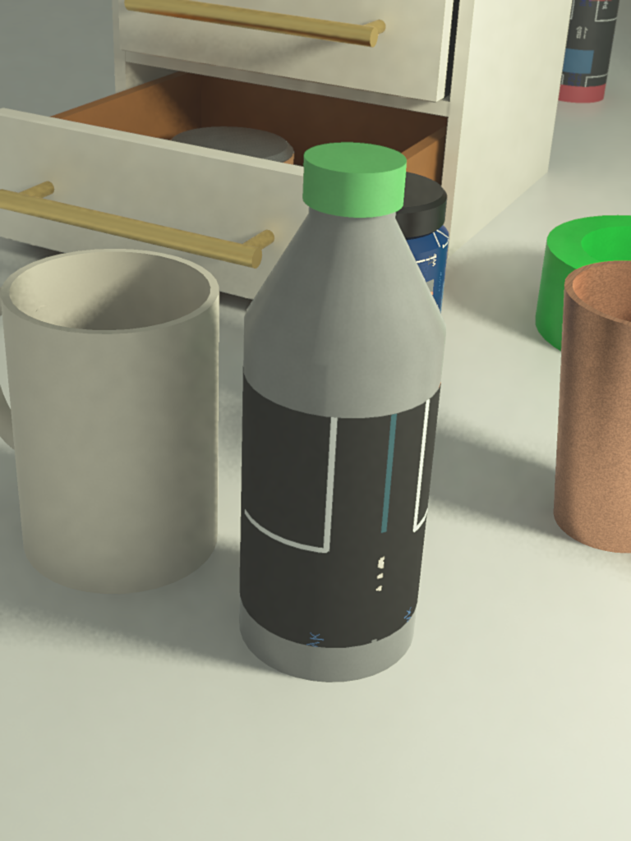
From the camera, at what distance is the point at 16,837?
343 mm

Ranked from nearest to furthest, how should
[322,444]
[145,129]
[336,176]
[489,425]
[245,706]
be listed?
[336,176] → [322,444] → [245,706] → [489,425] → [145,129]

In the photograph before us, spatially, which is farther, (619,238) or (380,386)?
(619,238)

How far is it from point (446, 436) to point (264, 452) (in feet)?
0.650

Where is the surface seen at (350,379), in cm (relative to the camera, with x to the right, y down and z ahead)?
(1.0, -1.2, 34.9)

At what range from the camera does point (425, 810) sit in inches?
14.11

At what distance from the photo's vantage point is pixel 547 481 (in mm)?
525

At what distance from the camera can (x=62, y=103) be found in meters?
1.033

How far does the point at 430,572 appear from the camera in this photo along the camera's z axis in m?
0.463

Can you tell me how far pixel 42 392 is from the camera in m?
0.407

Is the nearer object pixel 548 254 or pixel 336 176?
pixel 336 176

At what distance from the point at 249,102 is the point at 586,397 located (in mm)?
482

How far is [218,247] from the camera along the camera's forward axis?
0.612 metres

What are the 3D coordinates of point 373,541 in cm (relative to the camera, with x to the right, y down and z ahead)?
(1.8, 3.8, 38.0)

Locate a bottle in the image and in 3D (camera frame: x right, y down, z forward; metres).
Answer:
(338,429), at (0.007, 0.003, 0.357)

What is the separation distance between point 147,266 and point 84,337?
0.073 metres

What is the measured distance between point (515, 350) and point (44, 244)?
285 millimetres

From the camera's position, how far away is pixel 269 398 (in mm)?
363
